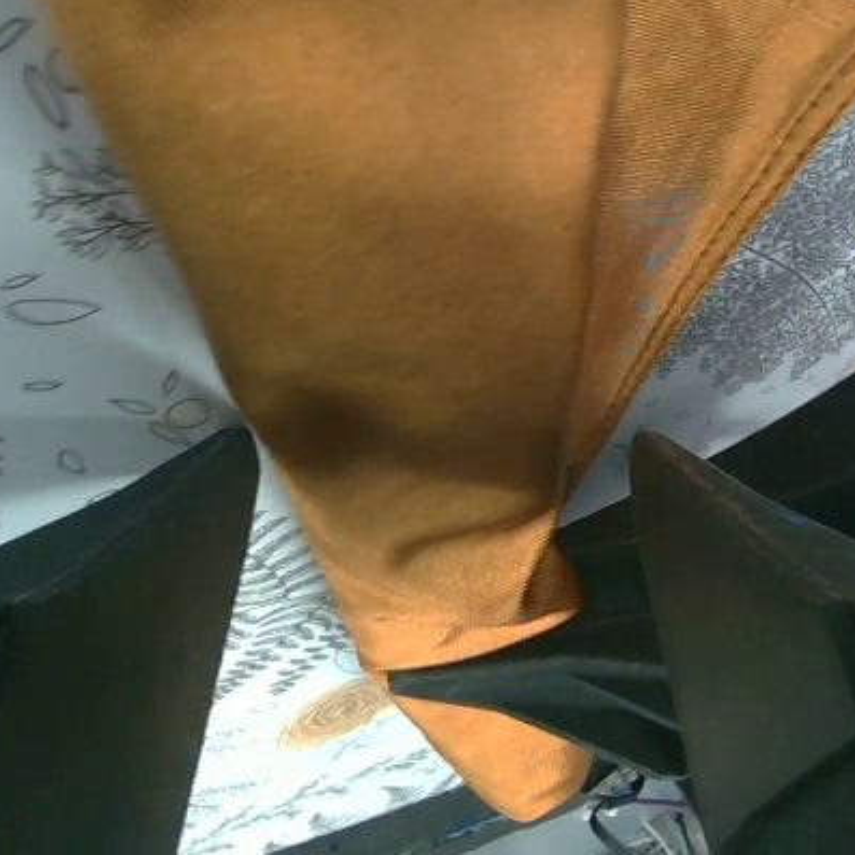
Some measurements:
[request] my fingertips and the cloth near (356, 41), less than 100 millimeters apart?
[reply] yep
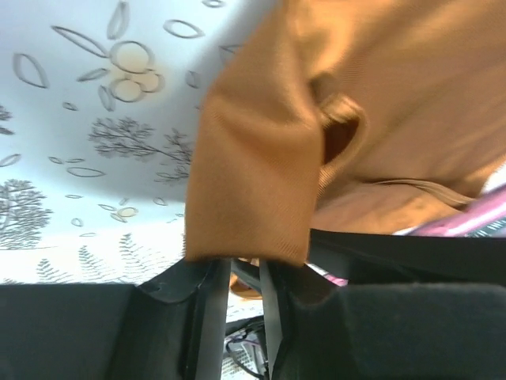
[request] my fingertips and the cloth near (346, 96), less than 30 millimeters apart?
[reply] nope
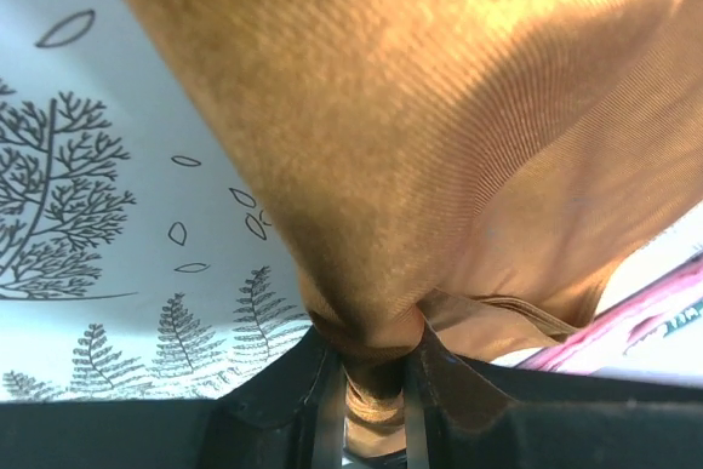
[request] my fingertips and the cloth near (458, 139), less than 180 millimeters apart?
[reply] yep
